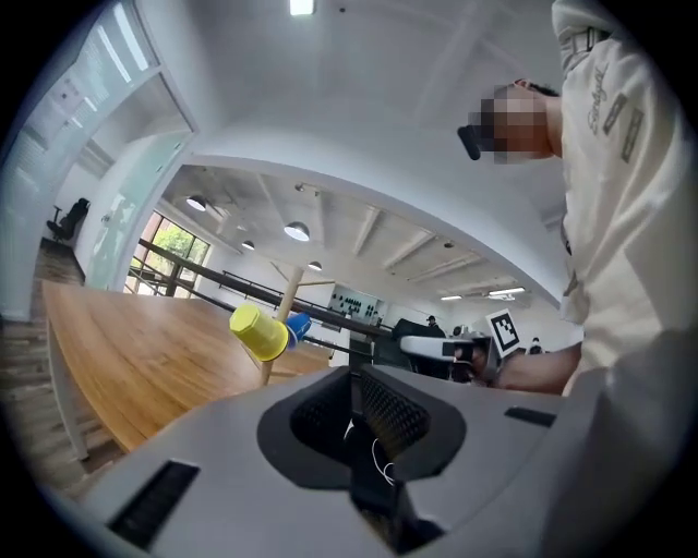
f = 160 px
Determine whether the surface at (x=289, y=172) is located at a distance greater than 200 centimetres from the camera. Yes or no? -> No
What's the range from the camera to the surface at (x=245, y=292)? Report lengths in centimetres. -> 117.7 centimetres
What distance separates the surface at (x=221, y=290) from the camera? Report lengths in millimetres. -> 6108 millimetres
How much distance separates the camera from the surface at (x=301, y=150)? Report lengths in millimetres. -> 1389 millimetres
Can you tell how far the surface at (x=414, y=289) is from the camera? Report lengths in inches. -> 298.3 inches
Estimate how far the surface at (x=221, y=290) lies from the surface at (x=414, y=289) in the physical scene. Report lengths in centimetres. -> 882.9 centimetres
